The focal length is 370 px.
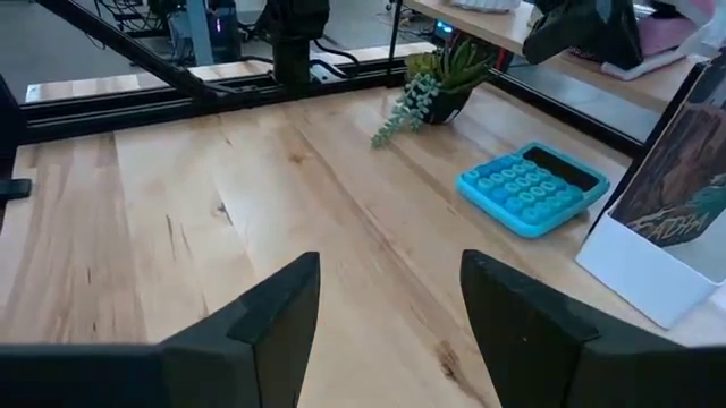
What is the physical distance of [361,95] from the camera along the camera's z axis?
612mm

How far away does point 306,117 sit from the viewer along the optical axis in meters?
0.537

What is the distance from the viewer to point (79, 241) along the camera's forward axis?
324 millimetres

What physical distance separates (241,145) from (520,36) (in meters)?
0.360

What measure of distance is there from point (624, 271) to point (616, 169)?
0.245 metres

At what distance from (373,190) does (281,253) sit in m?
0.133

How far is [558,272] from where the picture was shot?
0.343 meters

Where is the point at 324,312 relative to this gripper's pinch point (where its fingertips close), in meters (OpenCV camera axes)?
(-0.040, 0.067, 0.182)

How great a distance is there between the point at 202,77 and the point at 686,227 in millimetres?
643

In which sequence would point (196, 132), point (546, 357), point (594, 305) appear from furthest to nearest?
point (196, 132)
point (594, 305)
point (546, 357)

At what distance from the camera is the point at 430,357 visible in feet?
0.883

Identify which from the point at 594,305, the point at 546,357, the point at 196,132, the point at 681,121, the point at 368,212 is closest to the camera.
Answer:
the point at 546,357

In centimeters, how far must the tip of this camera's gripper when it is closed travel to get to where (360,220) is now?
26.9

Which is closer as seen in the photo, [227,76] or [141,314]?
[141,314]

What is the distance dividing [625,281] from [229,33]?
254.7 cm

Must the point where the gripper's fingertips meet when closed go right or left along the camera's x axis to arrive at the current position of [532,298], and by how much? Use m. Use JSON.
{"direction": "right", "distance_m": 0.024}

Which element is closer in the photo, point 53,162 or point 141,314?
point 141,314

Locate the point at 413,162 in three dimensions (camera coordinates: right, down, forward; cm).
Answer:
(6.4, -5.2, 46.9)

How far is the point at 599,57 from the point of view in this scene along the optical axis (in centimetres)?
32.9

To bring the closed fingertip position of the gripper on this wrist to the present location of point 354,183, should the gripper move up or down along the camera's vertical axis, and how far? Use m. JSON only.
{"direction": "up", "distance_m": 0.042}

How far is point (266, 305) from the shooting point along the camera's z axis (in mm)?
69

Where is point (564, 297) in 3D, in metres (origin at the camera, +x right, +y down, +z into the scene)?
(0.041, 0.019, 0.075)

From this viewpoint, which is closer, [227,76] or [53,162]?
[53,162]

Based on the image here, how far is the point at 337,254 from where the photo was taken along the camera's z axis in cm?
33.9

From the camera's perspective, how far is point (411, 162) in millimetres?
469

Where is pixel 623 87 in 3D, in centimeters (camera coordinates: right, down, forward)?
(23.3, -10.3, 32.6)

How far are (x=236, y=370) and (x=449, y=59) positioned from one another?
51.2 cm
